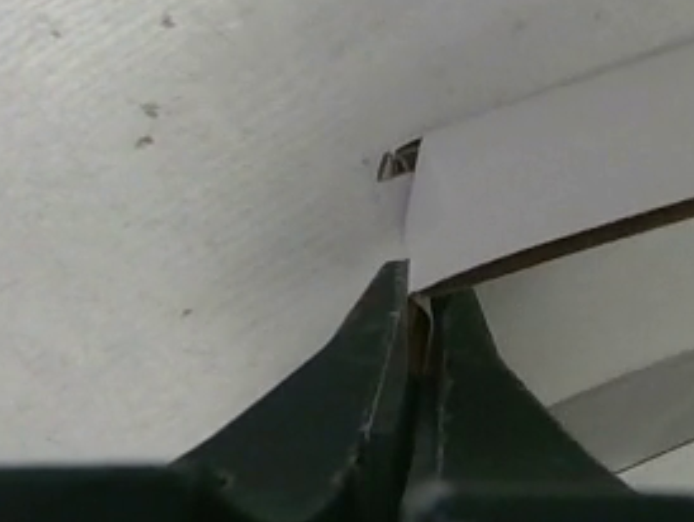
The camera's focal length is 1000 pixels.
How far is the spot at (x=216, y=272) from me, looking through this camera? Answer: about 0.23 metres
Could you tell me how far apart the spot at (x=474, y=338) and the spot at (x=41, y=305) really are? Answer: about 0.14 metres
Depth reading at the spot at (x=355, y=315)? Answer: about 0.12 metres
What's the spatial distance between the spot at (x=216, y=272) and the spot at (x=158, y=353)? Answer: about 0.02 metres
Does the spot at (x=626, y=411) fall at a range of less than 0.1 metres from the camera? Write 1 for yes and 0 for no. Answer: 0
